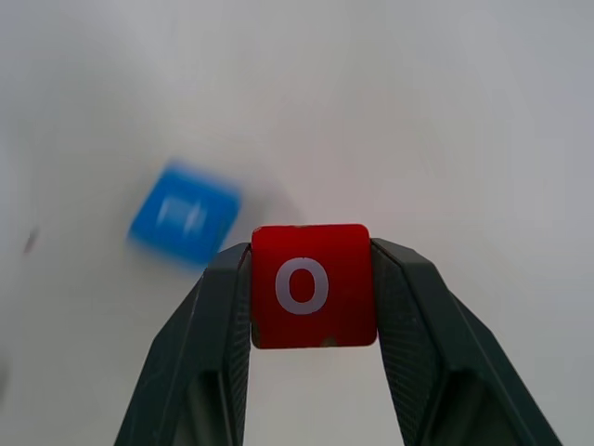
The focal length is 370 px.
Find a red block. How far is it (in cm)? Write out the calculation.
Pixel: (312, 274)
Edge pixels: (310, 226), (314, 346)
Size in pixels = √((314 - 310)² + (346 - 226)²) = 120 px
Real size ≈ 3.1 cm
Depth = focal length × real size / size in pixels = 370 × 3.1 / 120 = 9.6 cm
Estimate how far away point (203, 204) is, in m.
0.147
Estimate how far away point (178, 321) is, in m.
0.068
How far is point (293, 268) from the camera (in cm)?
9.5
